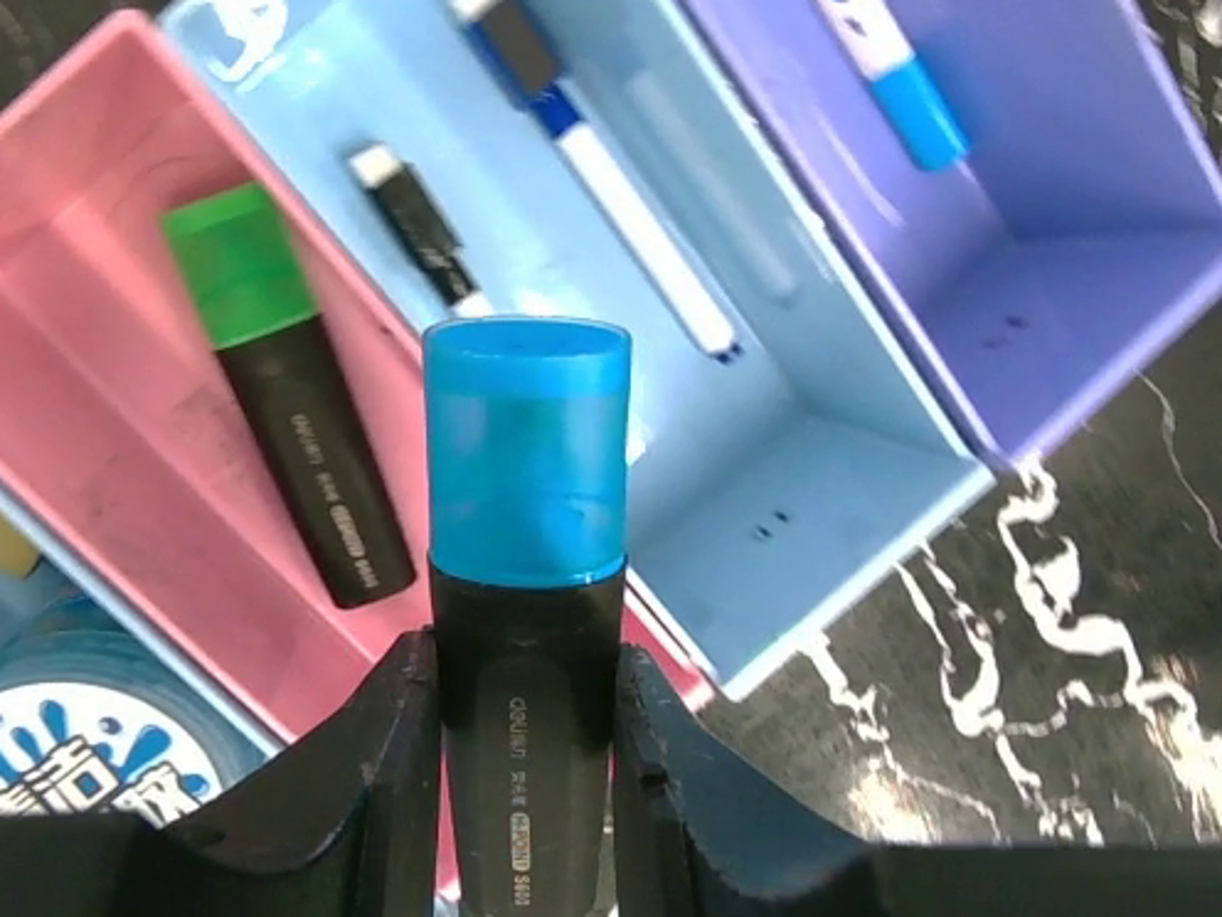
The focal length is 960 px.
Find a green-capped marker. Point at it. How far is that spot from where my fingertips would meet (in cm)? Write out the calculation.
Where the fingertips would meet: at (533, 649), depth ≈ 14.9 cm
Green-capped marker: at (284, 393), depth ≈ 22.8 cm
Ahead = object depth - fingertip depth = 22.8 - 14.9 = 7.9 cm
Right of the fingertips ≈ -6.0 cm
Down from the fingertips ≈ -5.0 cm
Total distance = √(ahead² + right² + down²) = √(7.9² + (-6.0)² + (-5.0)²) = 11.1 cm
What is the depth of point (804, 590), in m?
0.212
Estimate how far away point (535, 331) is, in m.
0.119
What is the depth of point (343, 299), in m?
0.239
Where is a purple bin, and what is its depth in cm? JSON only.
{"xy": [1085, 220], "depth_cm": 23.8}
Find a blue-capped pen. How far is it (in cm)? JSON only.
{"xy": [900, 72], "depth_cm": 24.1}
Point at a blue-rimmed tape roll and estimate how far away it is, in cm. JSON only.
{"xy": [62, 748], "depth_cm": 18.5}
